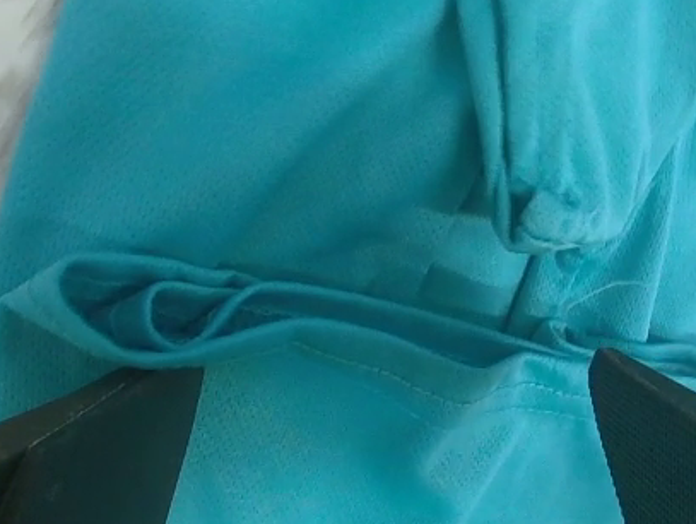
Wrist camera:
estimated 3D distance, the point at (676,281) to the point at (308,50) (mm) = 143
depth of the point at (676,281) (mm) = 210
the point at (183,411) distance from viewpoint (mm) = 144
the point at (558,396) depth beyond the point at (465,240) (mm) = 26
